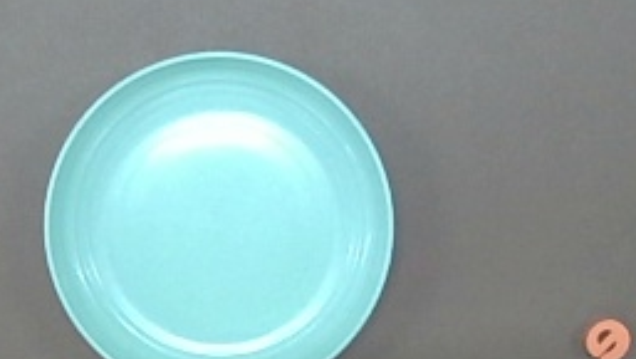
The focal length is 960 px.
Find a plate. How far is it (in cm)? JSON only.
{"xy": [216, 211], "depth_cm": 55.8}
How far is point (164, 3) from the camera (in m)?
0.549
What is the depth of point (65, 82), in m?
0.556
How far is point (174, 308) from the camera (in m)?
0.566
